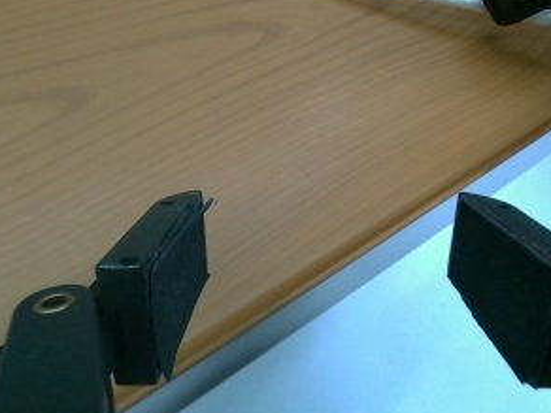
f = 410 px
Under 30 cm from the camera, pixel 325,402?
Yes.
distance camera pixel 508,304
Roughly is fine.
8 cm.
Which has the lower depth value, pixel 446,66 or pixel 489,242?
Pixel 489,242.
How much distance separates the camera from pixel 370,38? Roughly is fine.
22 cm.
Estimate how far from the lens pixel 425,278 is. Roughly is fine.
16 cm.
